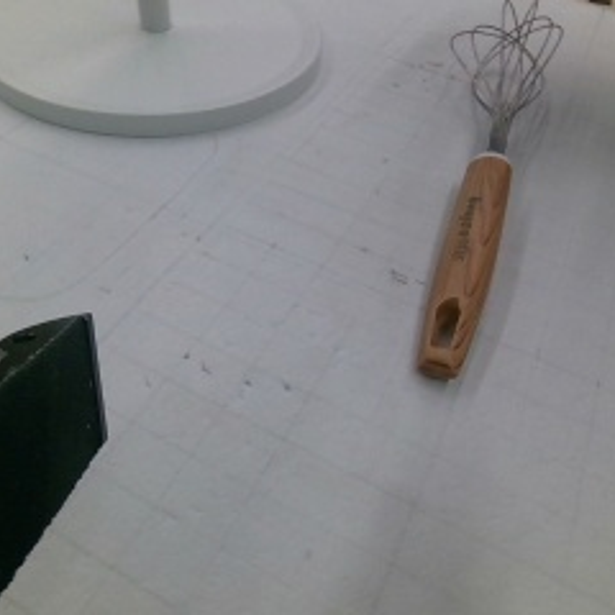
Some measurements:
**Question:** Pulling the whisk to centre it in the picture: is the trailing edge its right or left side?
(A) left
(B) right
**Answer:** (B) right

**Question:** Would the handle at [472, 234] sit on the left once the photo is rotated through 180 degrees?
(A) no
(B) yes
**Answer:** (B) yes

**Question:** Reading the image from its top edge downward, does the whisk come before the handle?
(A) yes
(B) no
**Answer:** (A) yes

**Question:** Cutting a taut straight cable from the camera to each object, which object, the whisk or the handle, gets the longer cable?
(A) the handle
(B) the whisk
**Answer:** (B) the whisk

